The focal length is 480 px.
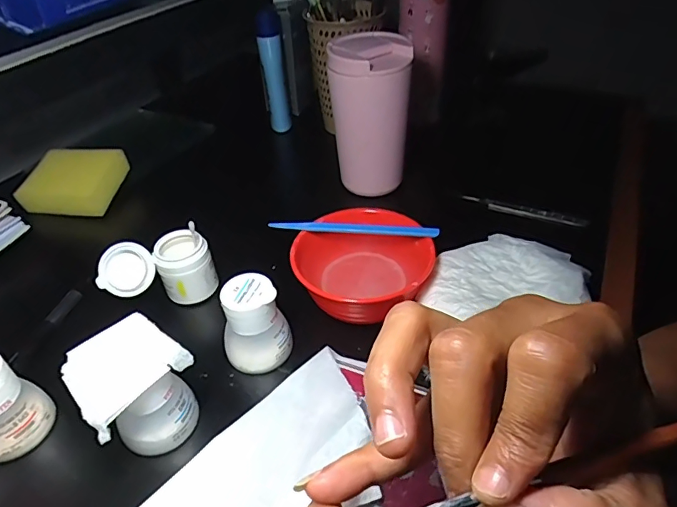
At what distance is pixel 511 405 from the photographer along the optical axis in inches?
5.55

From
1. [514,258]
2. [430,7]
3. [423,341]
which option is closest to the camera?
[423,341]

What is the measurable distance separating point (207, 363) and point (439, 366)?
0.829ft

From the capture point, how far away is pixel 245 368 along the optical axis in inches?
13.88

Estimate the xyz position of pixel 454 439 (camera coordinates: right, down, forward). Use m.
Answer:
(0.036, 0.058, 0.148)

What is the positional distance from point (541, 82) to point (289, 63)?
396mm

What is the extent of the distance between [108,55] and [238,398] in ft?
1.943

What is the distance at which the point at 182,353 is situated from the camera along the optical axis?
0.939 feet

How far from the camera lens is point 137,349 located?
29.2 centimetres

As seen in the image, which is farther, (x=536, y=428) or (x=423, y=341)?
(x=423, y=341)

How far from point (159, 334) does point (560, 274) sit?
0.280 metres

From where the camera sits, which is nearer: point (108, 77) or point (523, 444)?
point (523, 444)

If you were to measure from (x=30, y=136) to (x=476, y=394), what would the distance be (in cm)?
64.8

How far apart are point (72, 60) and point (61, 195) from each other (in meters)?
0.261

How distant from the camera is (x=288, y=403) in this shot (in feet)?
1.044

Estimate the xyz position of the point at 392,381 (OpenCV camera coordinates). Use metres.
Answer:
(0.017, 0.040, 0.149)

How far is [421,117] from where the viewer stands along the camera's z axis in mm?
658

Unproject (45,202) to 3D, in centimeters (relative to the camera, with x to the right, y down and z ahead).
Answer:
(-31.3, -5.4, 51.2)

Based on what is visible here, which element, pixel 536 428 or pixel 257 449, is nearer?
pixel 536 428

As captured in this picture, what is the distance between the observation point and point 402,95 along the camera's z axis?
0.450m

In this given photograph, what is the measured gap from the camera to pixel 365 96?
0.444 meters

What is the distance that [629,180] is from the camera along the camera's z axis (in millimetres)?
1010

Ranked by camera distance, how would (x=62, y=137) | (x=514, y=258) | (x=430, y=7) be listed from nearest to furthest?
(x=514, y=258), (x=430, y=7), (x=62, y=137)
